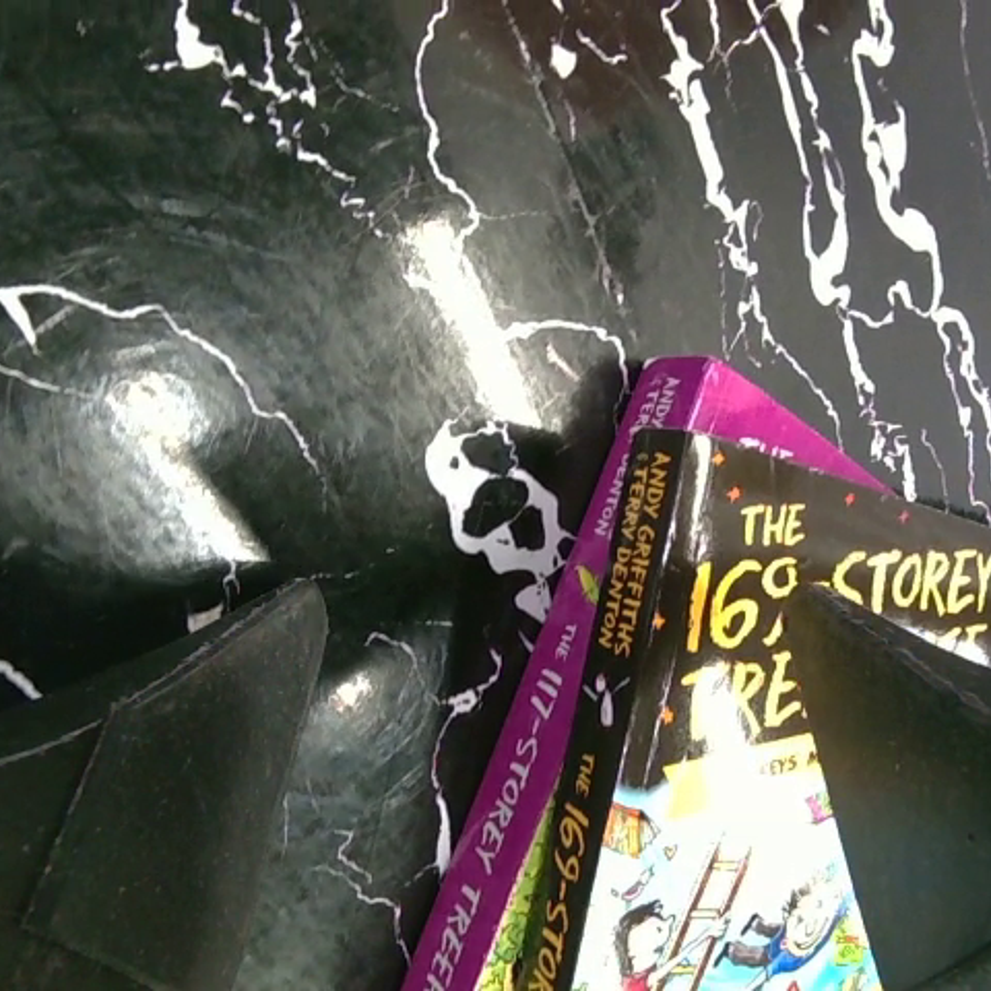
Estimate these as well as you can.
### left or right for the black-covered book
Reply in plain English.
In the photo, the black-covered book is found to the right of the gripper.

